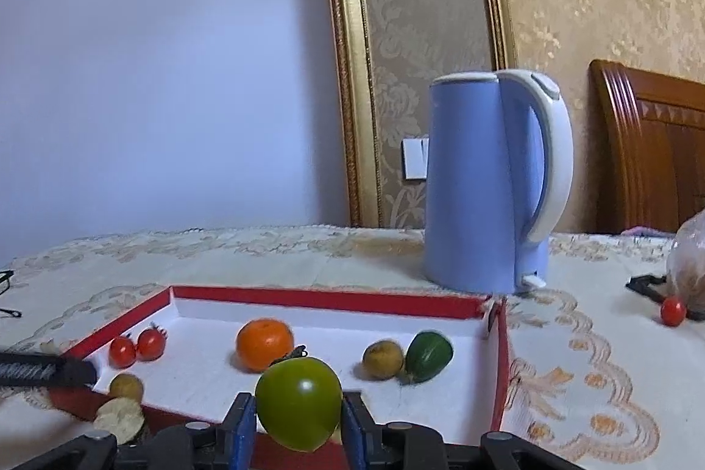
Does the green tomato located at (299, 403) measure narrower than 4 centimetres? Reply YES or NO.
YES
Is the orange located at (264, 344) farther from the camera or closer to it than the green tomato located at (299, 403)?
farther
